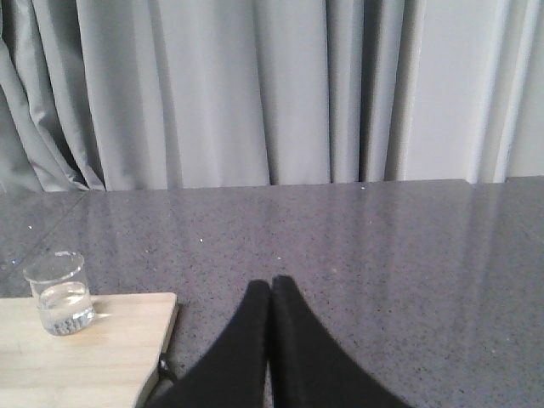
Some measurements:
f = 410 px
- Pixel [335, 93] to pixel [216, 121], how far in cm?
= 20.5
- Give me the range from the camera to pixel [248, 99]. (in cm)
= 69.3
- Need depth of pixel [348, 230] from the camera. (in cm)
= 58.8
